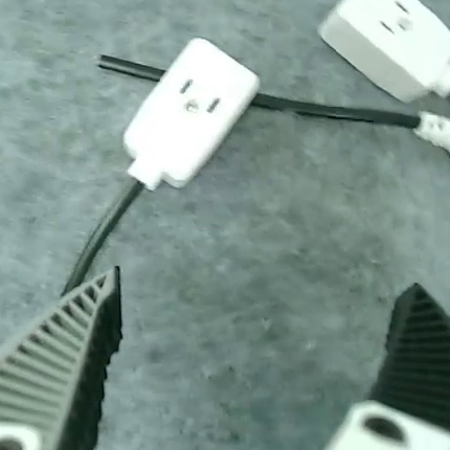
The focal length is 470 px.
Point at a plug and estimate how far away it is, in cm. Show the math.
Position in the image: (203, 93)
Edge pixels: (138, 180), (230, 58)
Size in pixels = sqrt((230 - 138)**2 + (180 - 58)**2) = 153 px
True size ~ 4.4 cm
Distance = focal length * true size / size in pixels = 470 * 4.4 / 153 = 13.5 cm
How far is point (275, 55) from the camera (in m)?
0.15
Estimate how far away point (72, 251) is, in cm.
14.0
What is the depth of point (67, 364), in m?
0.09
